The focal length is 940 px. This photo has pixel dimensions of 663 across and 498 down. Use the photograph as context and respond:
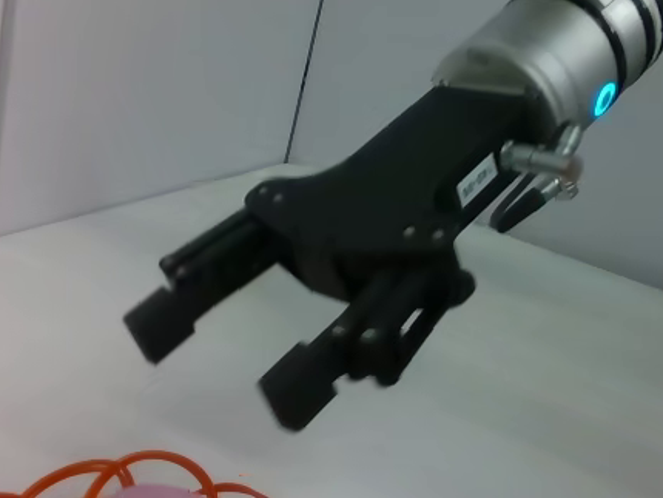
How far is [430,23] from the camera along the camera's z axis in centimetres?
83.5

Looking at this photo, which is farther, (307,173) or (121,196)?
(307,173)

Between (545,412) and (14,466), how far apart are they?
290mm

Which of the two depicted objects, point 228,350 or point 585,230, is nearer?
point 228,350

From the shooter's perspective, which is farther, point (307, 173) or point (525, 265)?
point (307, 173)

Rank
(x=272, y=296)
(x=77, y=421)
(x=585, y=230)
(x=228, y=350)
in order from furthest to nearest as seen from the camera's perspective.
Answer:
(x=585, y=230) > (x=272, y=296) > (x=228, y=350) > (x=77, y=421)

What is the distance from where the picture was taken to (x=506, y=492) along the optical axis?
1.475 ft

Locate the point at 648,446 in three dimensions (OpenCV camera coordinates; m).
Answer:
(0.179, 0.111, 0.524)

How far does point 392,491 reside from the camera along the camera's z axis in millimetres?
431

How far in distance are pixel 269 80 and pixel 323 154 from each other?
0.10m

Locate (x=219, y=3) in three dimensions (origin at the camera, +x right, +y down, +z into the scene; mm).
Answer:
(-85, -187, 727)

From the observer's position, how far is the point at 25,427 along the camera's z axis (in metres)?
0.42

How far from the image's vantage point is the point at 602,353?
63.6 centimetres

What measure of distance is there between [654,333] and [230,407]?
366 millimetres

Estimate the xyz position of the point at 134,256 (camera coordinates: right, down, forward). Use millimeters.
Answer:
(-129, 5, 625)

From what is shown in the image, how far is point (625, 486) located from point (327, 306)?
22.2 cm

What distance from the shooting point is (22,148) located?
59.9 centimetres

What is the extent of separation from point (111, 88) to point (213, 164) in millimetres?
163

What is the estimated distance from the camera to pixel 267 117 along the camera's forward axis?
854mm

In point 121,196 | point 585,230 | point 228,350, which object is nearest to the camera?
point 228,350

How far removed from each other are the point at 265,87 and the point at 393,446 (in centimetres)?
44.5

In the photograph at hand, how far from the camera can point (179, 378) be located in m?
0.49

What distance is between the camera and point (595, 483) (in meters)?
0.47
